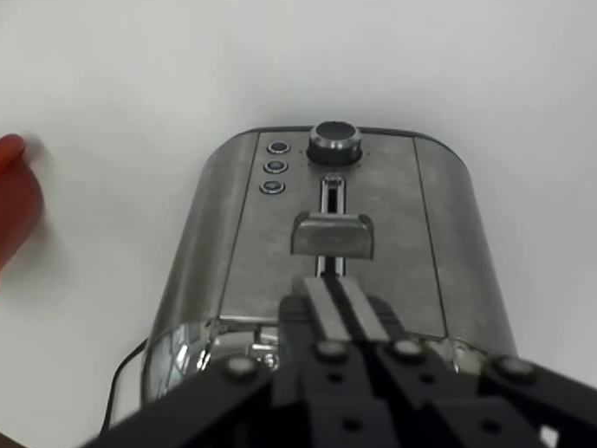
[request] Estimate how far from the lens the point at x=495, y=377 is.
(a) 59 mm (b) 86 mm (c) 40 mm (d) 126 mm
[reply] d
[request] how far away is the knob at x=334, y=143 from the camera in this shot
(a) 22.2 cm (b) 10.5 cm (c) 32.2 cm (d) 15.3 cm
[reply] c
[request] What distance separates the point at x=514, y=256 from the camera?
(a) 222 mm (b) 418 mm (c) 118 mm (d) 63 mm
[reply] b
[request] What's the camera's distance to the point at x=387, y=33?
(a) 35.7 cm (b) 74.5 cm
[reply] a
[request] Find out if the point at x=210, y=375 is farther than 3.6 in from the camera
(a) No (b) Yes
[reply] b
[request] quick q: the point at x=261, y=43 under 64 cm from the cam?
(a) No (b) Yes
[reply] b
